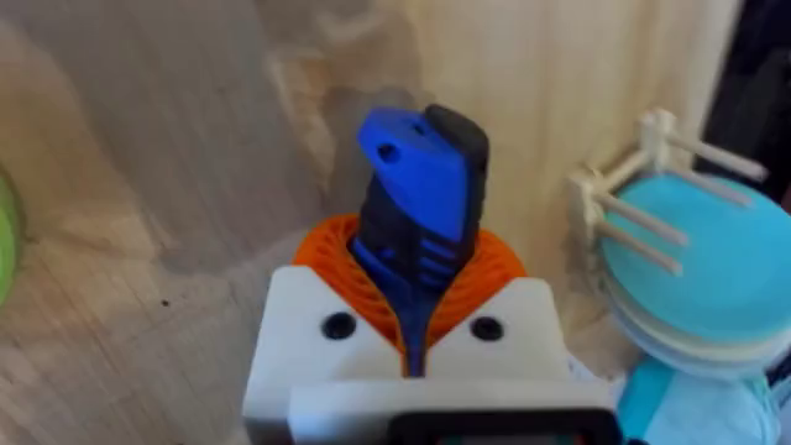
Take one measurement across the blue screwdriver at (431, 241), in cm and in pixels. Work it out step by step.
True size ~ 4.7 cm
Edge pixels: (352, 236), (476, 244)
Size in the image = sqrt((476 - 352)**2 + (244 - 236)**2) = 124 px
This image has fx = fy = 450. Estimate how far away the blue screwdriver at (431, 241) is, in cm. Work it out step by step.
Distance from the camera = focal length * true size / size in the image = 450 * 4.7 / 124 = 17.1 cm
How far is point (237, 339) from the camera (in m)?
0.204
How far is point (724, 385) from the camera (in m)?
0.323
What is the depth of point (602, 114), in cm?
27.6
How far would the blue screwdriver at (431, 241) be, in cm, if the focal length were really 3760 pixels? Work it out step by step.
Distance from the camera = focal length * true size / size in the image = 3760 * 4.7 / 124 = 142.5 cm
